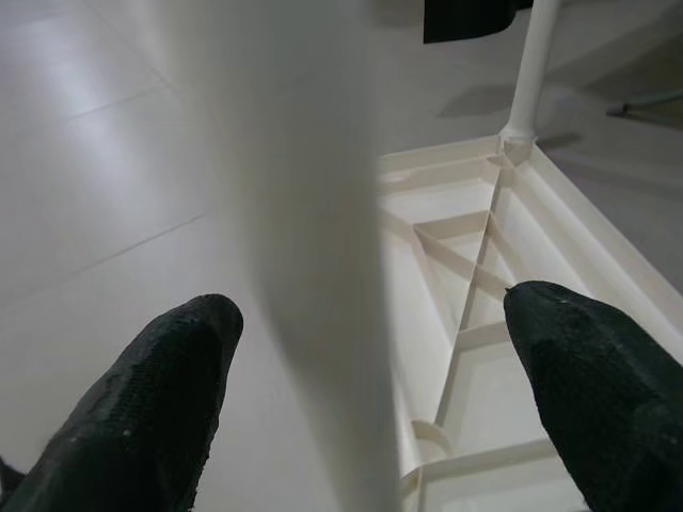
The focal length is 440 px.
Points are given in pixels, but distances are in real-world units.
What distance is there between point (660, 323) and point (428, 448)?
273 mm

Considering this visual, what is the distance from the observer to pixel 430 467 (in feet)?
1.173

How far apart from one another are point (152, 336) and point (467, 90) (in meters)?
0.868

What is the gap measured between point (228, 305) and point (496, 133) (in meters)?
0.722

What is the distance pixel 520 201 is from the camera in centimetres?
58.3

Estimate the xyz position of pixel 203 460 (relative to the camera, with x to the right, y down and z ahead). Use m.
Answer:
(-0.027, 0.038, 0.082)

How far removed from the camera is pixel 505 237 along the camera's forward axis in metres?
0.536

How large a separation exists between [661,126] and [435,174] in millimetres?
428

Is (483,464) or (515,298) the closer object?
(515,298)

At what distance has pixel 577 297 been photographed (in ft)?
0.274

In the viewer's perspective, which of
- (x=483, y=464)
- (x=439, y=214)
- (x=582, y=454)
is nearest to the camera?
(x=582, y=454)

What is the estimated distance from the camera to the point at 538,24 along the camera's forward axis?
1.865 feet

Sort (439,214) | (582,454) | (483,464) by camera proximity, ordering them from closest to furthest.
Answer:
(582,454), (483,464), (439,214)

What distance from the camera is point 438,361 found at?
0.423 metres

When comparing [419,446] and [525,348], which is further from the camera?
[419,446]

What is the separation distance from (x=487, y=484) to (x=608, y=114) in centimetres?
69.2

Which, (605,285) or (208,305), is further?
(605,285)

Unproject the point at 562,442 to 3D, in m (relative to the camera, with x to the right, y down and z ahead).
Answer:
(0.037, 0.032, 0.076)

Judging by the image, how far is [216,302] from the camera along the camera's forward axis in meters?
0.094

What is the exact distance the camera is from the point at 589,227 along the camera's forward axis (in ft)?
1.750

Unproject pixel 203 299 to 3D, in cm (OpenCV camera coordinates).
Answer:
(-3.2, 0.9, 9.5)

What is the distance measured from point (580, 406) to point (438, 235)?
1.573 ft

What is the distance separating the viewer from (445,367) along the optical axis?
16.50 inches
